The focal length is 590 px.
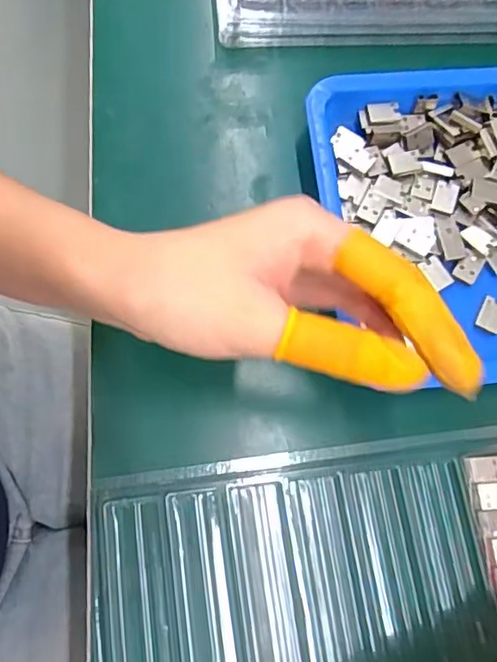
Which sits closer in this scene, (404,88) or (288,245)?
(288,245)

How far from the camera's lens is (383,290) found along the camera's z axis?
8.30 inches

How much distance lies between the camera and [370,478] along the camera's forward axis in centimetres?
29.2

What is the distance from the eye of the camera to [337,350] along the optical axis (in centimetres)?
20.7

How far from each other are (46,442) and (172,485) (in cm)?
19.8

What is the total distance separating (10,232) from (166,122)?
132 millimetres

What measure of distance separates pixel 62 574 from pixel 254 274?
1.164ft

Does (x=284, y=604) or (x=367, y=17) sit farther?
(x=367, y=17)

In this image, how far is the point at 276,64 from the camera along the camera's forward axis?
13.66 inches

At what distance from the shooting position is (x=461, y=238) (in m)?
0.321

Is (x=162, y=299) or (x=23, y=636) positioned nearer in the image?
(x=162, y=299)

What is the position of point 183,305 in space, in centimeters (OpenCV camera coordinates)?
(-2.4, -1.0, 20.4)

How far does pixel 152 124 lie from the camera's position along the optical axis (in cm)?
32.6

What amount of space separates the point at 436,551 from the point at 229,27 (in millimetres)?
303

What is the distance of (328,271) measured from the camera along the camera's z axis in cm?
21.3

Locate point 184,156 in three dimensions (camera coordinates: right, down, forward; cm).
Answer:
(-3.8, -10.0, 32.5)

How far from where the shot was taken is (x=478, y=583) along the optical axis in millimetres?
286

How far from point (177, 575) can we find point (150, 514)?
0.029 m

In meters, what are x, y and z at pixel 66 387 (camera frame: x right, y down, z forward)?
(-0.145, 0.043, 0.454)

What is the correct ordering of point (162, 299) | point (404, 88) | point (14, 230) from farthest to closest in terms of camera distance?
point (404, 88), point (14, 230), point (162, 299)

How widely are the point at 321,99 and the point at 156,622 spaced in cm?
27.2

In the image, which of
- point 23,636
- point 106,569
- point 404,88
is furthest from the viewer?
point 23,636

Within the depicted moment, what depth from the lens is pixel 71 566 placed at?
470 mm
